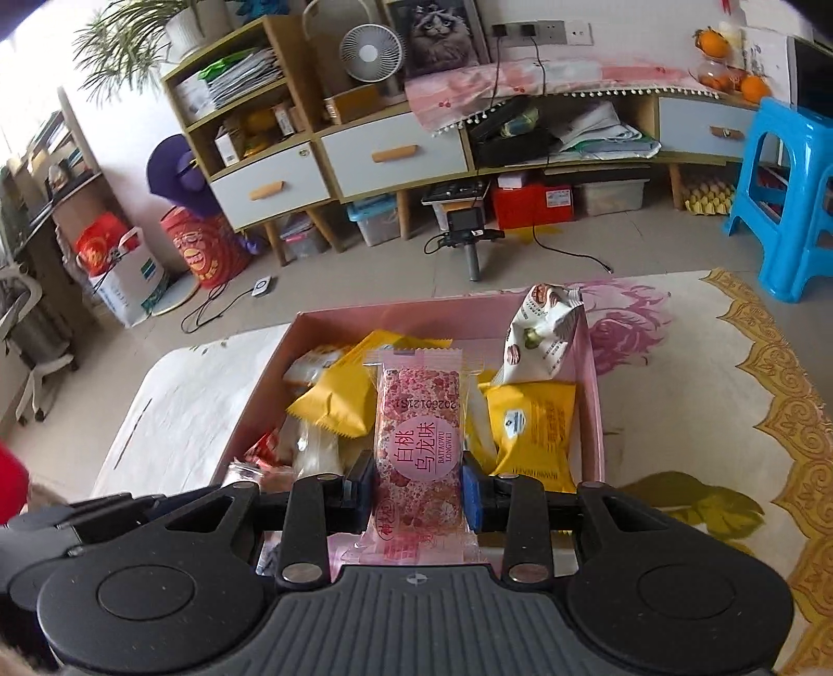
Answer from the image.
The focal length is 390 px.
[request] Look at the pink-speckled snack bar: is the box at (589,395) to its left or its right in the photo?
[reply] Right
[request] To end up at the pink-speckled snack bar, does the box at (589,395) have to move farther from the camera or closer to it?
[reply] Closer
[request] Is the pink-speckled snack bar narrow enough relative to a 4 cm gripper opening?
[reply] Yes
